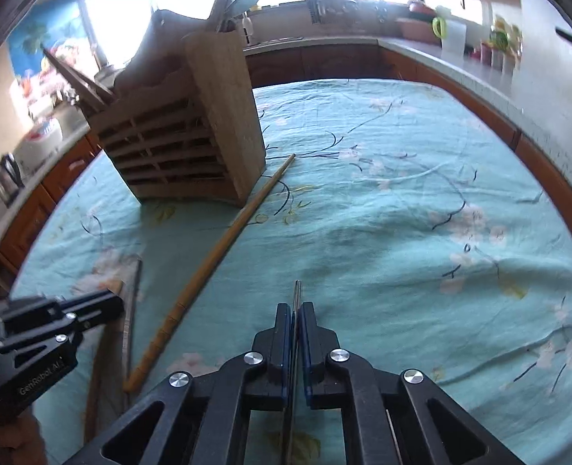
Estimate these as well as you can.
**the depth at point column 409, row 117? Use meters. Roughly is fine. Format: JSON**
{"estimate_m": 0.26}

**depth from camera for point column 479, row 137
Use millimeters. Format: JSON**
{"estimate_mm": 214}

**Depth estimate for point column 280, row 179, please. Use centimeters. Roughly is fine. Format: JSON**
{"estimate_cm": 21}

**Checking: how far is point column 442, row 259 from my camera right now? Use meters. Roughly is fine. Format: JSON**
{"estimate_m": 0.12}

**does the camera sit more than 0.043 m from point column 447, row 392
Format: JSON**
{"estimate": true}

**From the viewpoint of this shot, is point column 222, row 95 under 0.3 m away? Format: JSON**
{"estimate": true}

